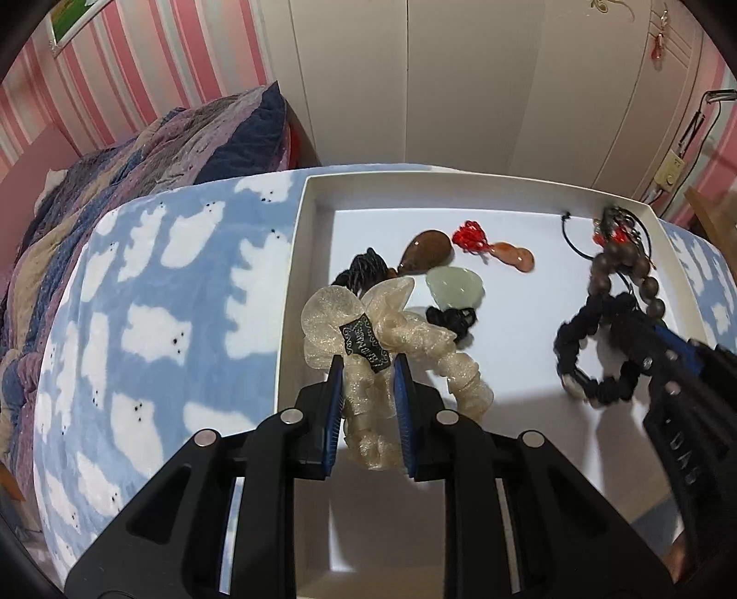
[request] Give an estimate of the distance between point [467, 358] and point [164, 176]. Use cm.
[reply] 92.1
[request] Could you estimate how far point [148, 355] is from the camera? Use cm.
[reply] 15.3
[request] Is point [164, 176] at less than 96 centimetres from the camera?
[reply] Yes
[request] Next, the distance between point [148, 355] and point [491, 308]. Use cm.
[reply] 23.3
